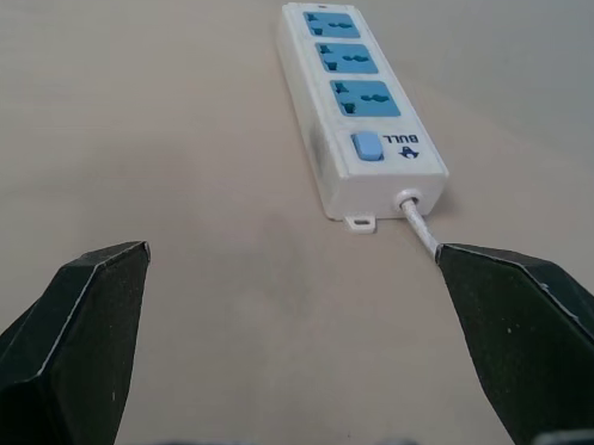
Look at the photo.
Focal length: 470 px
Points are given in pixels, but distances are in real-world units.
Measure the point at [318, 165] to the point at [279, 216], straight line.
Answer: Approximately 3.7 cm.
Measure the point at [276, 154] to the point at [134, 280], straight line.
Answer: Approximately 19.7 cm.
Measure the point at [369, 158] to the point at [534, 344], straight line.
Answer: Approximately 16.7 cm.
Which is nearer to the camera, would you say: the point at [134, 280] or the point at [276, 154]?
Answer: The point at [134, 280] is nearer.
